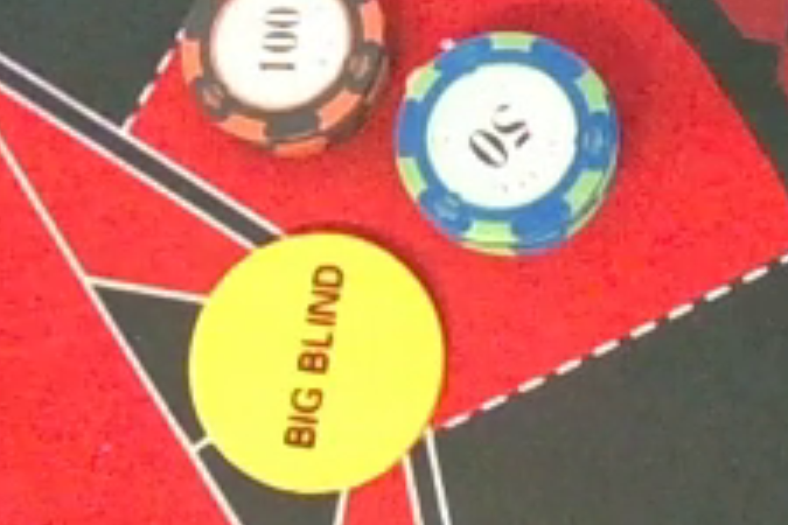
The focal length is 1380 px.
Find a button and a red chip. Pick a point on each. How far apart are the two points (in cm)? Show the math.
Button: at (313, 362), depth ≈ 25.5 cm
Red chip: at (285, 50), depth ≈ 26.2 cm
Offset in the image plane ≈ 5.9 cm
Depth offset = 26.2 − 25.5 = 0.7 cm
Total distance = √(offset in the image plane² + depth offset²) = √(5.9² + 0.7²) = 5.9 cm
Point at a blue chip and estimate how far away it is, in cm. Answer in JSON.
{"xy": [506, 141], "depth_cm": 24.9}
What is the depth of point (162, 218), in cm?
26.8
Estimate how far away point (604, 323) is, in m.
0.254
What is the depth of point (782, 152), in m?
0.256
